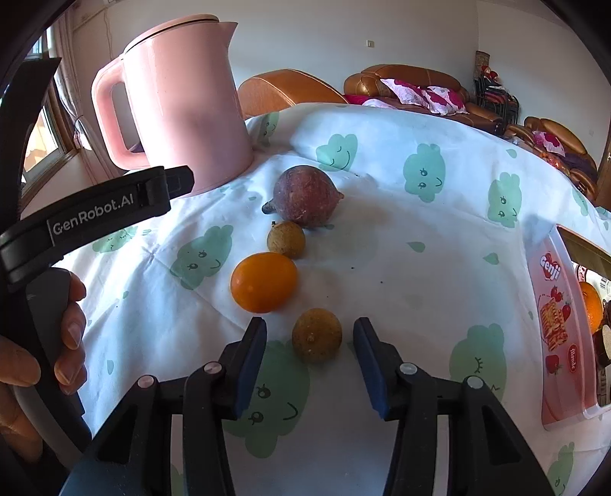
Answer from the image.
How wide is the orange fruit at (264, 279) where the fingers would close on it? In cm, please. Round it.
4 centimeters
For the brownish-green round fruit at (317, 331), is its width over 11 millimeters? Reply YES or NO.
YES
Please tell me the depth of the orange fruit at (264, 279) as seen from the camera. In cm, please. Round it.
12 centimeters
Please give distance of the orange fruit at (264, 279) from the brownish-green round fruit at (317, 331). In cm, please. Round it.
4 centimeters
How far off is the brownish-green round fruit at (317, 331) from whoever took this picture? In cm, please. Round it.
11 centimeters
